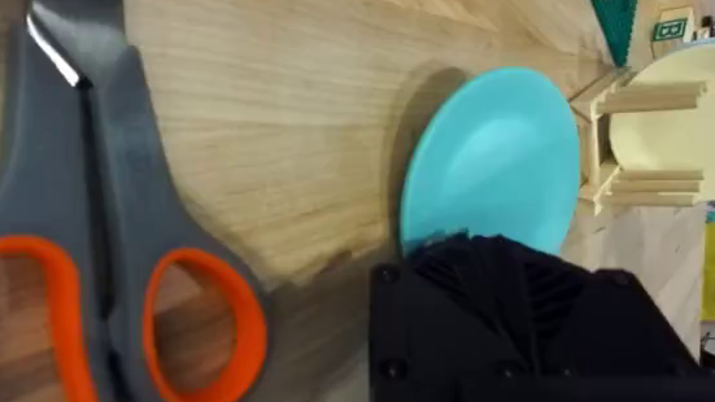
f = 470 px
Depth comparison between the spot at pixel column 535, row 148 and the spot at pixel column 203, row 340: which is farther?
Answer: The more distant is the spot at pixel column 535, row 148.
In this picture, how far from the camera is the spot at pixel column 144, row 154? A rough figure will do.
Answer: Looks like 103 millimetres.
Depth-wise, how much farther is the spot at pixel column 261, row 227 than the spot at pixel column 73, row 236? A rough figure will do.
Answer: It's 48 millimetres farther away.
Ranking the spot at pixel column 192, row 254 and the spot at pixel column 537, row 148 by distance from the camera, which comes out farther?
Answer: Probably the spot at pixel column 537, row 148.
How far apart are the spot at pixel column 203, row 340 and the spot at pixel column 261, row 227 in real space, point to point? A rough figure will do.
Answer: Best guess: 35 millimetres.
The spot at pixel column 192, row 254 to the spot at pixel column 537, row 148, how far? A rough figure will do.
Answer: Roughly 160 millimetres in a straight line.
